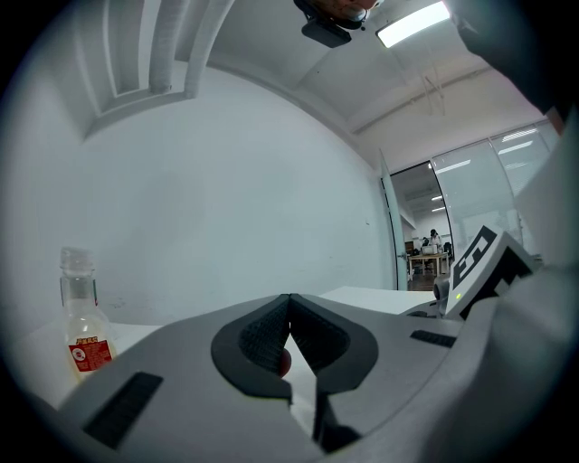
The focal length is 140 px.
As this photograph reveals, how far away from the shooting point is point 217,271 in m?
0.531

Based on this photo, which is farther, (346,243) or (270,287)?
(346,243)

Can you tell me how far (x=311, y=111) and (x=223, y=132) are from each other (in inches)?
62.83

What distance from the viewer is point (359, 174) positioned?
1617 millimetres

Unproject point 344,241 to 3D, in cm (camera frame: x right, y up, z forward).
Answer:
(45.9, -10.2, 110.8)

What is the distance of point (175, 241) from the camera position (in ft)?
1.476

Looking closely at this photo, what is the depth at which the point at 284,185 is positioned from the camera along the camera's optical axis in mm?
825

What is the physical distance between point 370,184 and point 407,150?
4.159 feet

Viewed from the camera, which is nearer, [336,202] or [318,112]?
[336,202]

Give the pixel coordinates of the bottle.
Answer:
(84, 330)

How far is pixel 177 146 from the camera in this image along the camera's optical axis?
0.482 metres

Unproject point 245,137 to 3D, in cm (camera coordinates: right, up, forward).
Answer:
(-26.8, 56.3, 71.2)

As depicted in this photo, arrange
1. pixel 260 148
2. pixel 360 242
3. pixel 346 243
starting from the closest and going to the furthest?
pixel 260 148 < pixel 346 243 < pixel 360 242

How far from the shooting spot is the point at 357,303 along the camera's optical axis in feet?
1.706

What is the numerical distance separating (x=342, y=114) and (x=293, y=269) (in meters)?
3.010

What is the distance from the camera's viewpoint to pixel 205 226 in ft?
1.749

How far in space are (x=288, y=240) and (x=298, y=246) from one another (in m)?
0.079

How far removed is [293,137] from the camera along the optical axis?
3.159ft
